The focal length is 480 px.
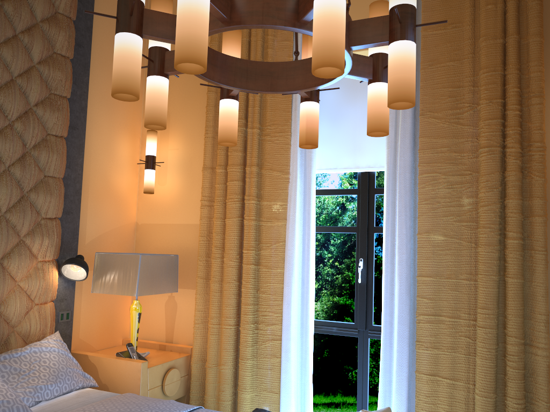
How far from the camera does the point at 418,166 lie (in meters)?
3.18

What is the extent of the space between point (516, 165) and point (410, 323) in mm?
1189

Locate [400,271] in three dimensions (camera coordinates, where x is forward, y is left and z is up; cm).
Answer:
(315, -83, -37)

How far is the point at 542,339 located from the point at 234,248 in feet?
6.85

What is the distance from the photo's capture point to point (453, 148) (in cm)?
311

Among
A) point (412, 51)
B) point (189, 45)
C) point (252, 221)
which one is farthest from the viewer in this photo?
point (252, 221)

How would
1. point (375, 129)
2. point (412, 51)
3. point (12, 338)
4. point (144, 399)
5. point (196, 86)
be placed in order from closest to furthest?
point (412, 51), point (375, 129), point (144, 399), point (12, 338), point (196, 86)

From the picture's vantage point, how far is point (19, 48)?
3062 mm

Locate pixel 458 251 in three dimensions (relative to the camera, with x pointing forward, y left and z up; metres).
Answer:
(3.05, -1.18, -0.23)

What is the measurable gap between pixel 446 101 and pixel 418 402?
6.49 feet

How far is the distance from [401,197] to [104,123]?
2432 millimetres

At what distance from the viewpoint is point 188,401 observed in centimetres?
378

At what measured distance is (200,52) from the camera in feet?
4.07

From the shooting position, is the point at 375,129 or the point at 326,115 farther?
the point at 326,115

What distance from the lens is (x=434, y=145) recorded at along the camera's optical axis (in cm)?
315

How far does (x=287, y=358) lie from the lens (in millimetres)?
3408

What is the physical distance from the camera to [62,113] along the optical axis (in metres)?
3.37

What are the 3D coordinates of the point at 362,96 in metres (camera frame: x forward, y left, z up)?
(3.76, -0.69, 0.95)

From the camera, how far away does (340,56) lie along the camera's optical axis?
48.6 inches

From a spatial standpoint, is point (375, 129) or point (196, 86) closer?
point (375, 129)

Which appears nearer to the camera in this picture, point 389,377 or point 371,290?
point 389,377

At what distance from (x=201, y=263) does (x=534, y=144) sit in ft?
8.01

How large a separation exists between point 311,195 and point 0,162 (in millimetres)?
2058
